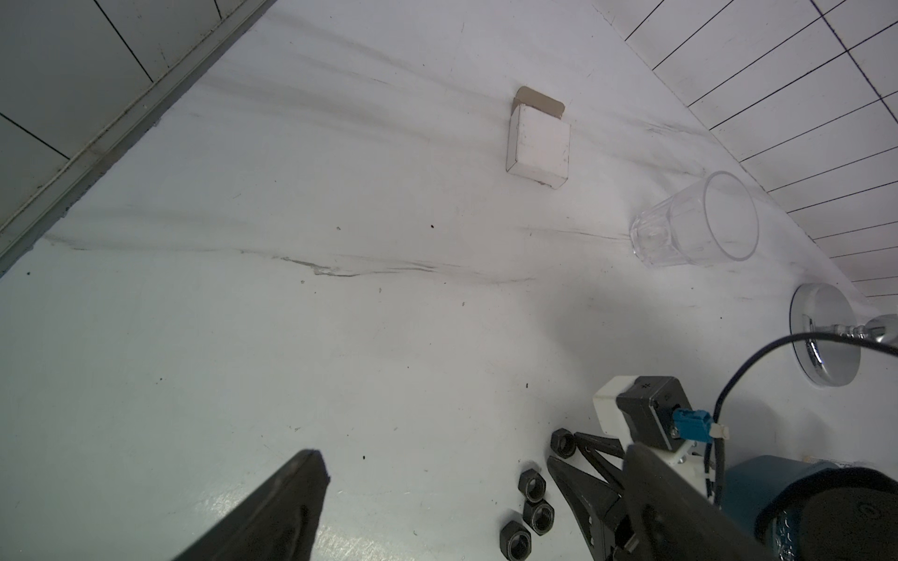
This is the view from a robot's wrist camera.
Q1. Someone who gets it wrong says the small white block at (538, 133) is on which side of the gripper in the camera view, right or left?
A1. Left

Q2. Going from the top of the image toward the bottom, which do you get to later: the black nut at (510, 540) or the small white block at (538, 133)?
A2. The black nut

